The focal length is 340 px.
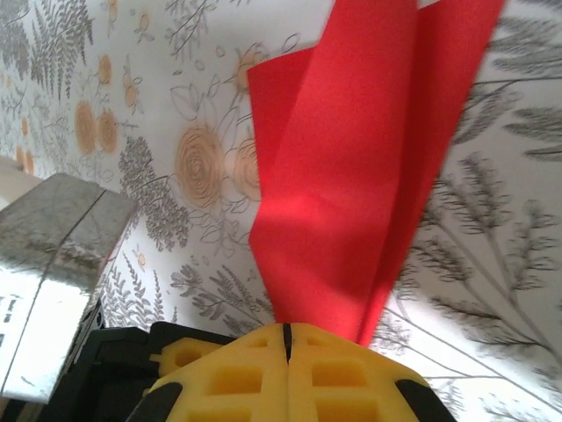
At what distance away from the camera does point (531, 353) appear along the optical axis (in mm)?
86

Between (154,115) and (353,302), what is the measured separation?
5.85 inches

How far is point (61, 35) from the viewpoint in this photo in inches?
10.48

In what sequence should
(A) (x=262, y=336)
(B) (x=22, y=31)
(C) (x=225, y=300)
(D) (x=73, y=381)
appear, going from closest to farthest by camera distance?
(A) (x=262, y=336) → (D) (x=73, y=381) → (C) (x=225, y=300) → (B) (x=22, y=31)

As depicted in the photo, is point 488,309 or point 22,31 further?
point 22,31

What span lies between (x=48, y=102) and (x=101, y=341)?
0.279 metres

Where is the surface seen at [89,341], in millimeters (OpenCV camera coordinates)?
(-70, 47, 123)

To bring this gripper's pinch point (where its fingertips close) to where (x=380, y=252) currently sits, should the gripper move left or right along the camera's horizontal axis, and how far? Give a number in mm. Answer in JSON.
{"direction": "right", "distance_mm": 29}

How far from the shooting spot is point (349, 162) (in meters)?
0.107

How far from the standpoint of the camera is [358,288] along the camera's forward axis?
0.362 ft

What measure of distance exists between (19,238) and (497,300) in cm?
11.5

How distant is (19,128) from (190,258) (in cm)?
34.3

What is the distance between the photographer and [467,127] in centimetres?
8.9

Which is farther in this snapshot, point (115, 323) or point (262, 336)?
point (115, 323)

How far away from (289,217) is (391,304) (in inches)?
1.79

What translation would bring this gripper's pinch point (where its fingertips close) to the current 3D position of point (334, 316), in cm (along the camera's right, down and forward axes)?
(1.6, 0.1, 2.4)

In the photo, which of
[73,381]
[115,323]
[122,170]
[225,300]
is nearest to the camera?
[73,381]

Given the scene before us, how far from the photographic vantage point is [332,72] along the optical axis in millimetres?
106

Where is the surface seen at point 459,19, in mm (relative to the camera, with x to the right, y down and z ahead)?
(45, -48, 86)

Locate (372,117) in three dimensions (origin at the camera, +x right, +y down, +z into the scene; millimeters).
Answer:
(26, -27, 100)

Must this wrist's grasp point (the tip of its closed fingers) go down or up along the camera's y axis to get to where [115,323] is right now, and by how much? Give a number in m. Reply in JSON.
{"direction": "down", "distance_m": 0.054}

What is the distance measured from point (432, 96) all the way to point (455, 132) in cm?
1.1

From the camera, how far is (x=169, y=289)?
8.05 inches

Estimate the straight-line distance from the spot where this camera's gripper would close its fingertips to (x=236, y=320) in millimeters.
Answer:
77

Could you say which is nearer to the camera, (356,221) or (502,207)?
(502,207)

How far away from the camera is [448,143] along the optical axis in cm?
9.2

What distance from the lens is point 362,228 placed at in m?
0.107
